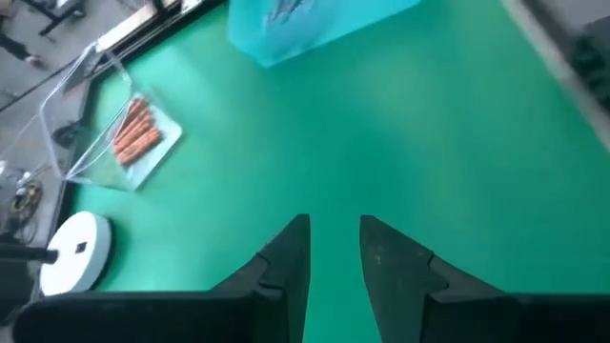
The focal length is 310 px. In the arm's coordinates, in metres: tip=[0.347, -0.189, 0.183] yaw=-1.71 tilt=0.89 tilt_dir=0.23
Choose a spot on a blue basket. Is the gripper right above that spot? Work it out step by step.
Blue basket: at (276, 31)
Going straight down, the gripper lands at: (410, 285)
Offset right in the picture ≈ -0.110 m
Offset up in the picture ≈ 0.299 m
Picture right, in the arm's axes = (cos(yaw), sin(yaw)) = (cos(-1.71), sin(-1.71)) = (-0.139, -0.990)
Picture up, in the arm's axes = (-sin(yaw), cos(yaw)) = (0.990, -0.139)
Move = offset right · picture right + offset up · picture up = -0.110 · (-0.139, -0.990) + 0.299 · (0.990, -0.139) = (0.311, 0.067) m
Target = tip + move = (0.347, -0.189) + (0.311, 0.067) = (0.658, -0.122) m
Distance to move = √(0.311² + 0.067²) = 0.318 m
Lined up (within 0.02 m)? 0.318 ≥ 0.02, so no
